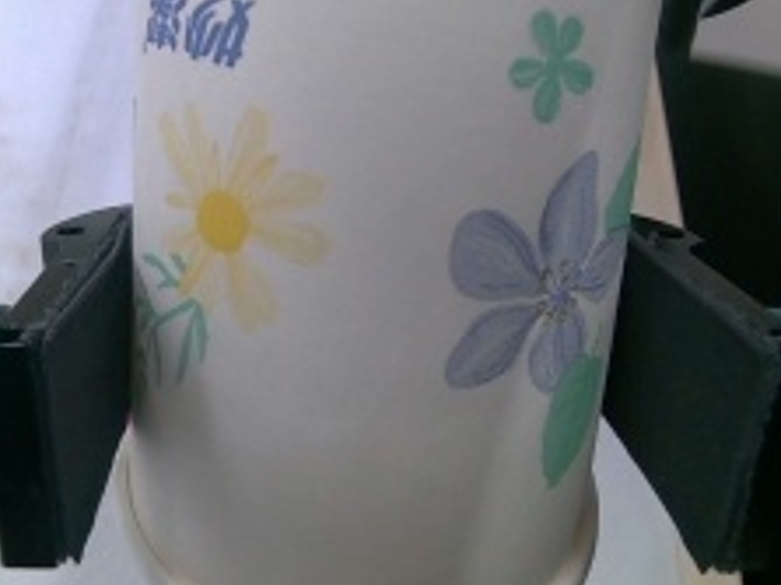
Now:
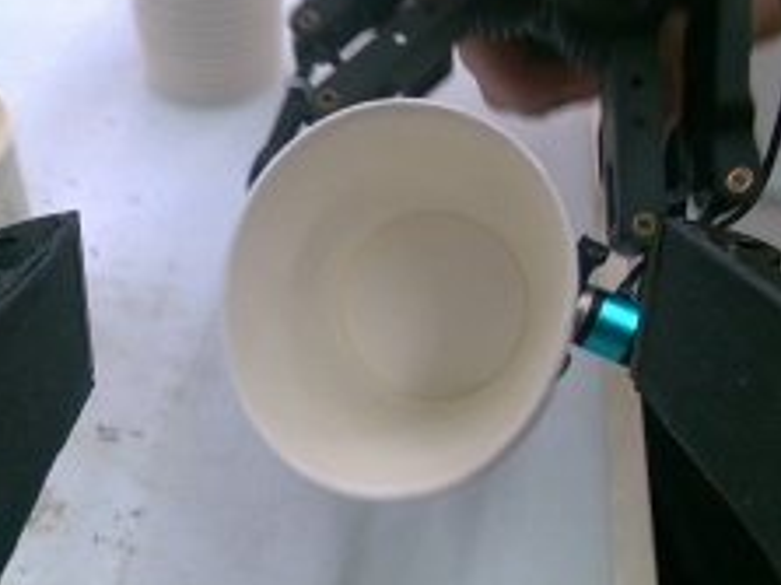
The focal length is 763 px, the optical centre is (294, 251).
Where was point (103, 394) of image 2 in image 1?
out of view
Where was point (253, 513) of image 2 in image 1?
hidden
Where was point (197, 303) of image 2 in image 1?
[40, 155]
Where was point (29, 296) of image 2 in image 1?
on the gripper
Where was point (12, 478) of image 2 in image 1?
on the gripper
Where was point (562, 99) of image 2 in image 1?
out of view
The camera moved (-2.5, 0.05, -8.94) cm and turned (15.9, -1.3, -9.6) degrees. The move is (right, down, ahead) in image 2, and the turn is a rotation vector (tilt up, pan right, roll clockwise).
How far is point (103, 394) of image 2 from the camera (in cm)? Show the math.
Match in image 1: out of view, so can't triangulate
Estimated depth ≈ 26.7 cm
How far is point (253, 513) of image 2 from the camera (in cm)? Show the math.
Match in image 1: hidden, so can't triangulate
Estimated depth ≈ 23.7 cm
